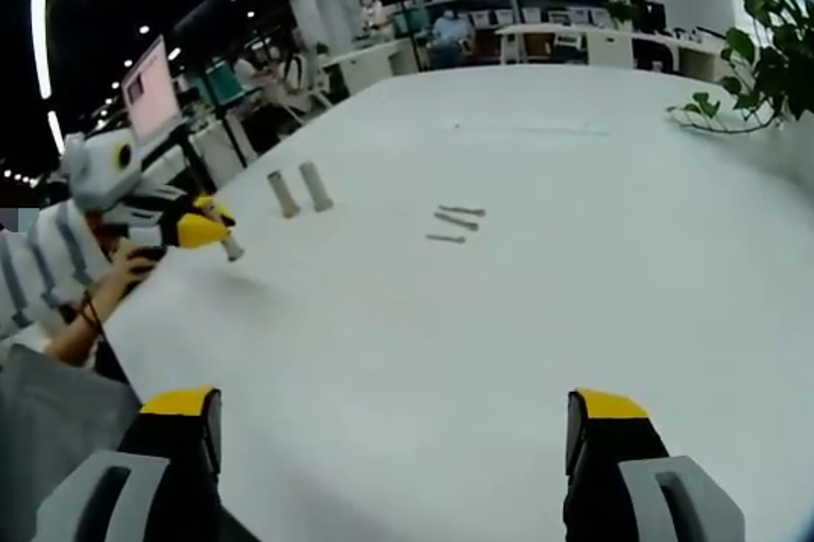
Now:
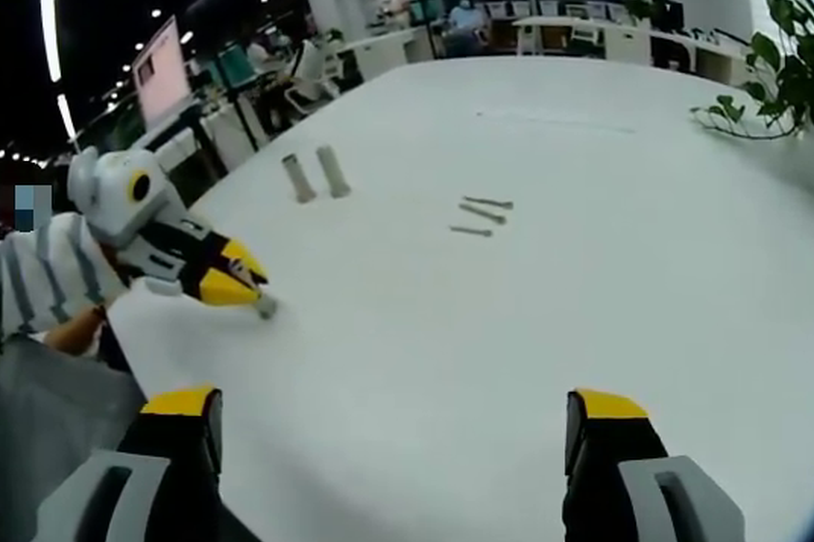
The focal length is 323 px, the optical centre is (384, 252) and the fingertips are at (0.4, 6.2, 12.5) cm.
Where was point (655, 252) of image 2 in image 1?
[630, 251]
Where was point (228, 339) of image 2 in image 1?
[222, 345]
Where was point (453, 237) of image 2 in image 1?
[434, 245]
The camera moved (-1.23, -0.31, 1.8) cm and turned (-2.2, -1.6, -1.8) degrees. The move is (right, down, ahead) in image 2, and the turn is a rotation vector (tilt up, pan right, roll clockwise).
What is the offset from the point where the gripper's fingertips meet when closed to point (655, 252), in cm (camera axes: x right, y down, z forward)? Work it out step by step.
Same point in image 1: (630, 251)
Lens distortion: too large to triangulate
Depth by eye ≈ 19.8 cm
Right of the camera ≈ 22.4 cm
Down from the camera ≈ 0.0 cm
Offset = (right, down, depth) - fingertips = (22.4, 0.0, 19.8) - (0.4, 6.2, 12.5) = (22.0, -6.2, 7.3) cm
Would the fingertips close on that exact spot? no
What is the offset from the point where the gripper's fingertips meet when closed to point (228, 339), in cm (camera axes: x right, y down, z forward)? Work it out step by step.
Same point in image 1: (222, 345)
Lens distortion: too large to triangulate
Depth by eye ≈ 26.4 cm
Right of the camera ≈ -14.4 cm
Down from the camera ≈ 7.9 cm
Offset = (right, down, depth) - fingertips = (-14.4, 7.9, 26.4) - (0.4, 6.2, 12.5) = (-14.8, 1.7, 13.9) cm
Would the fingertips close on that exact spot? no
